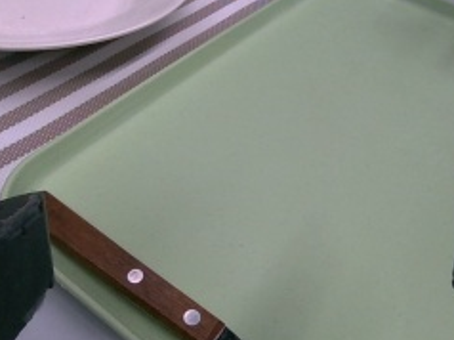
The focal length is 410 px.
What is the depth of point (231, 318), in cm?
16.5
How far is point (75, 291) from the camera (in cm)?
15.8
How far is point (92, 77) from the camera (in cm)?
25.7
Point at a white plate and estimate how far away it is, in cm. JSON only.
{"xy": [12, 0], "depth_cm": 29.1}
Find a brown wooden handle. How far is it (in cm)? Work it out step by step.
Location: (82, 241)
Opposite edges: (117, 285), (136, 259)
Apparent size = √((136 - 117)² + (285 - 259)²) = 32 px
True size ≈ 1.3 cm
Depth = focal length · true size / apparent size = 410 · 1.3 / 32 = 16.7 cm
